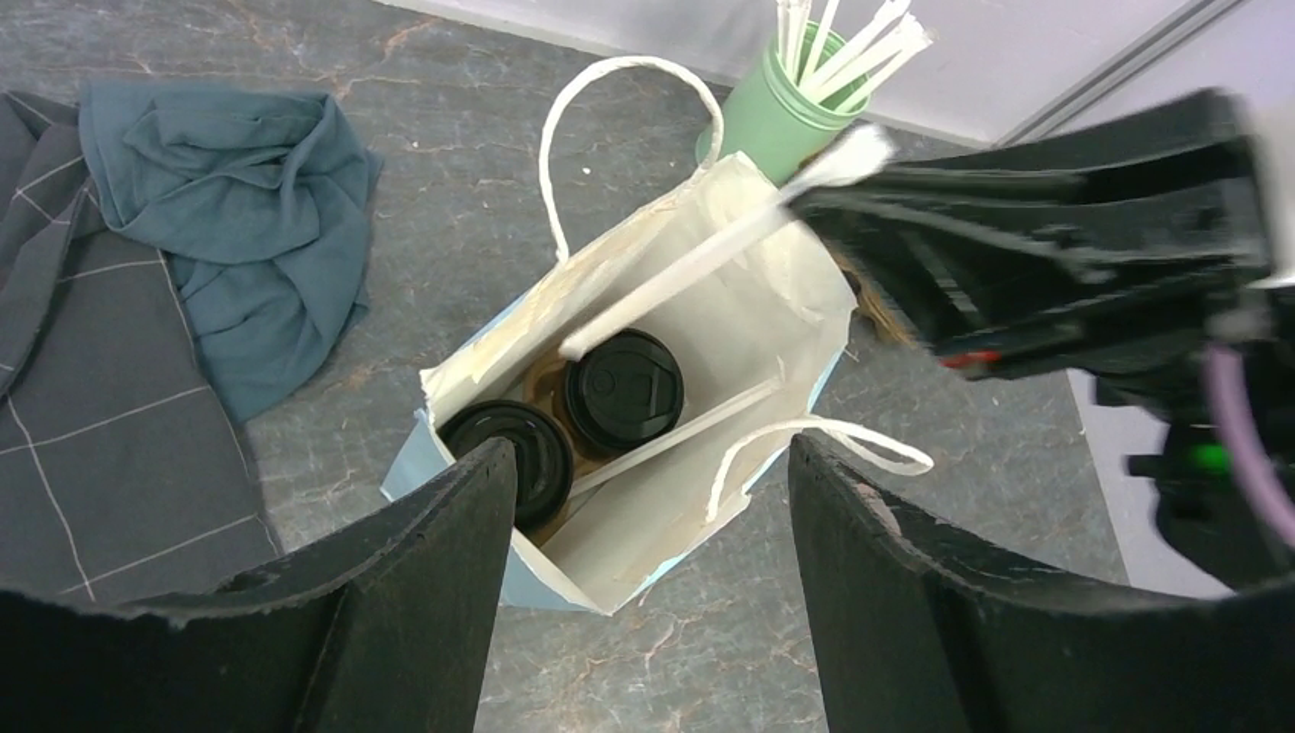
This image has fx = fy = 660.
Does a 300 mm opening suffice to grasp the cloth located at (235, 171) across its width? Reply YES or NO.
YES
